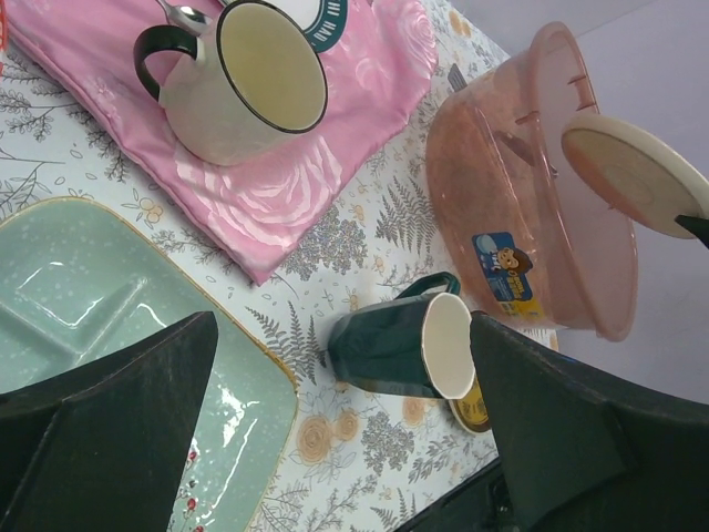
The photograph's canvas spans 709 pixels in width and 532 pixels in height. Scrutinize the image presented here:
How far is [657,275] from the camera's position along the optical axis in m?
0.761

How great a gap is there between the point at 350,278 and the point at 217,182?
0.536 feet

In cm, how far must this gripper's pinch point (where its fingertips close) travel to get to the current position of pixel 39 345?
16.8

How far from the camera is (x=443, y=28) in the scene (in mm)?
670

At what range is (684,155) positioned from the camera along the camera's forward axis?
739 mm

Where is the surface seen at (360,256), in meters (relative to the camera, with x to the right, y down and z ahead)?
(0.015, -0.014, 0.448)

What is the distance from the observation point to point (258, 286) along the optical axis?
34.4 centimetres

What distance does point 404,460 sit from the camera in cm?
45.3

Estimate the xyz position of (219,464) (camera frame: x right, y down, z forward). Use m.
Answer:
(-0.082, 0.128, 0.283)

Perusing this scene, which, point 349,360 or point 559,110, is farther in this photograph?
point 559,110

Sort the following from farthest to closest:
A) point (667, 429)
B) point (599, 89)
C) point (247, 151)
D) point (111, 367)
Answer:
point (599, 89)
point (247, 151)
point (111, 367)
point (667, 429)

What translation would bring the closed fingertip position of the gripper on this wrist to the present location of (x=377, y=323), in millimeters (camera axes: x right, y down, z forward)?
(27, 25, 201)

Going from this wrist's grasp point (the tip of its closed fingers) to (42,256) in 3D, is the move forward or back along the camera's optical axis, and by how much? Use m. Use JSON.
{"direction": "forward", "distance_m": 0.073}

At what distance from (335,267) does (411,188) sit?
0.587 ft

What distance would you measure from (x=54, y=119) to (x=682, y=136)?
90.8 centimetres

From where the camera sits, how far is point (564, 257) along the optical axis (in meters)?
0.461

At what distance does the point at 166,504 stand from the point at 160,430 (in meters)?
0.021

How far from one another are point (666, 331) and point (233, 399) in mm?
784

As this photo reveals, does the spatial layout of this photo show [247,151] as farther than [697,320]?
No

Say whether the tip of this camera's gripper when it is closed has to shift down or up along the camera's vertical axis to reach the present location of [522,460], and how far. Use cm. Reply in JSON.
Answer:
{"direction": "down", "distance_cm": 2.9}

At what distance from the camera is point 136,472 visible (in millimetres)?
94

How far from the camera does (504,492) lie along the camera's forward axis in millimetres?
581

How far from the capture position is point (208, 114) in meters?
0.279

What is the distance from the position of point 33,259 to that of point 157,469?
0.169m

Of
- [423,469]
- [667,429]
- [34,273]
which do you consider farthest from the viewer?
[423,469]

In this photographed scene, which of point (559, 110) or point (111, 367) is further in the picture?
point (559, 110)

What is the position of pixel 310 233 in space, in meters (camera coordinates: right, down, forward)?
(-0.032, -0.034, 0.401)
